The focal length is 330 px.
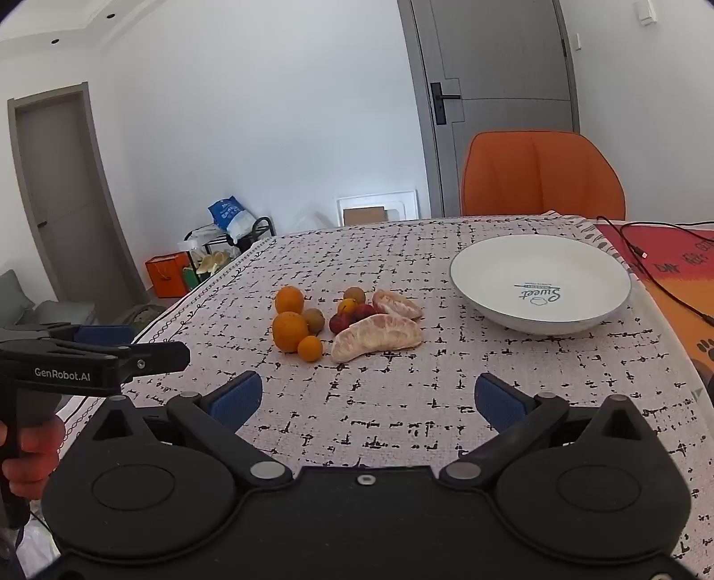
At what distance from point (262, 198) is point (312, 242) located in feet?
5.16

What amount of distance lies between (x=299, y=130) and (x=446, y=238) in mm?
1568

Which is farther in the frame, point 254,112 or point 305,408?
point 254,112

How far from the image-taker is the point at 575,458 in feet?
0.17

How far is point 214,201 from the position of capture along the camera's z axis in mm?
2069

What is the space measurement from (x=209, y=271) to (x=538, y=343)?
2.14 m

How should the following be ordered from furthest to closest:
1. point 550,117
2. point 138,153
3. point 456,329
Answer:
1. point 138,153
2. point 550,117
3. point 456,329

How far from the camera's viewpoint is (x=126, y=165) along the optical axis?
2.04 meters

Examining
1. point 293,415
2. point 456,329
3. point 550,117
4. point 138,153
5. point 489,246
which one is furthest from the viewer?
point 138,153

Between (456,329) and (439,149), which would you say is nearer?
(456,329)

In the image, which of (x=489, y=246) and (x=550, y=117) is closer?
(x=489, y=246)

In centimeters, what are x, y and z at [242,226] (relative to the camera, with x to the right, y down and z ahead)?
(-76.5, -41.4, 192.1)

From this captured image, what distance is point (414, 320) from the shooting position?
0.34 metres

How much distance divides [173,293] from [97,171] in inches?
48.82

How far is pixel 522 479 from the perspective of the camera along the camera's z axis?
0.162ft

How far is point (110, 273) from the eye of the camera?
2.12 m

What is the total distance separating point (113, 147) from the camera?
6.446ft

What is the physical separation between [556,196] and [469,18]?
4.030ft

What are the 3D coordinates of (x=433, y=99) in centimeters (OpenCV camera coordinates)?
(34.6, -100.9, 149.0)

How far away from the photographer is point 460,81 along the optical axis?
1408mm

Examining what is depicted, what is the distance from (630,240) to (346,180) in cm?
161.1

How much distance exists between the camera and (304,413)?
25.4 centimetres

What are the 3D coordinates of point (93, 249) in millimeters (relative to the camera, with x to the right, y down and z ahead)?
(-2147, -351, 1952)
